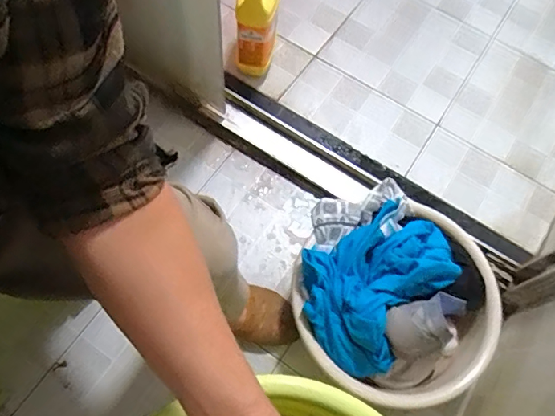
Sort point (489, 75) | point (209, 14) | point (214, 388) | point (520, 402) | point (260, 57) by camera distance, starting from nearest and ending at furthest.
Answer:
point (214, 388)
point (520, 402)
point (209, 14)
point (260, 57)
point (489, 75)

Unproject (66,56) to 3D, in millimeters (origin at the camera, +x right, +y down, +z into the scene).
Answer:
(-113, -81, 250)

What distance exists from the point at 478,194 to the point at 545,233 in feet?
0.457

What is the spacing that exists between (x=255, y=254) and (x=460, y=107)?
0.544 m

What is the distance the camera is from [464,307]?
2.269 feet

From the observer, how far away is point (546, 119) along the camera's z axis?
98.4cm

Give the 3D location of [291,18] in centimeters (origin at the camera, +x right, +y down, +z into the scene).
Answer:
(3.0, -42.1, 102.9)

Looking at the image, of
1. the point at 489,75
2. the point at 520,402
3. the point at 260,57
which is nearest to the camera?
the point at 520,402

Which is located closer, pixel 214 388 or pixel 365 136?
pixel 214 388

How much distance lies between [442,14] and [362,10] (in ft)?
0.629

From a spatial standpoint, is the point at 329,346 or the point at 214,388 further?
the point at 329,346

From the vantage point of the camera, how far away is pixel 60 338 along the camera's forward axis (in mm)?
773

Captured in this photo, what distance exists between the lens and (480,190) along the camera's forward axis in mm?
905

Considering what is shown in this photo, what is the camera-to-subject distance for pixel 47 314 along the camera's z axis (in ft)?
2.557

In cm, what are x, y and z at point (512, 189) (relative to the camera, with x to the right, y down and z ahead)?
(46.7, -3.6, 91.4)

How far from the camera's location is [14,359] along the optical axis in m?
0.749

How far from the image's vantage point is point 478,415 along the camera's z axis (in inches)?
27.61

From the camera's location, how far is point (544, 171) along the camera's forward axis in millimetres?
937

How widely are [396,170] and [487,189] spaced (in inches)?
7.24

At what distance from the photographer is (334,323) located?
0.673m

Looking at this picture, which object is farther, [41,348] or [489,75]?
[489,75]

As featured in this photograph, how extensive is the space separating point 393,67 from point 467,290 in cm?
54.9

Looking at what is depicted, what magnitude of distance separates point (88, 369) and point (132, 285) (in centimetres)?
54.1
